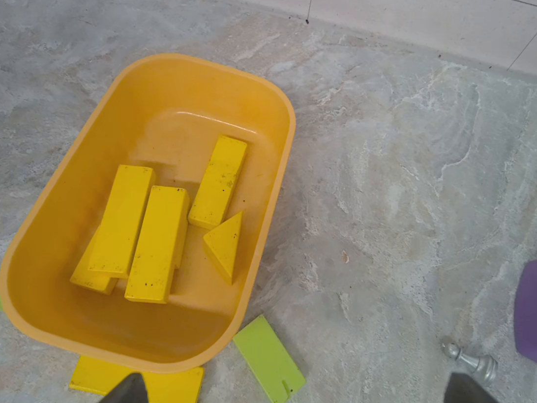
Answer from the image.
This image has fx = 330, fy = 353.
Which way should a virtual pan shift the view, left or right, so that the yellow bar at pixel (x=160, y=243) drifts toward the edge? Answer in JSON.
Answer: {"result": "right"}
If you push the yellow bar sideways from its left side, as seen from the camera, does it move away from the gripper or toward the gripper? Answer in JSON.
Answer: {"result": "toward the gripper"}
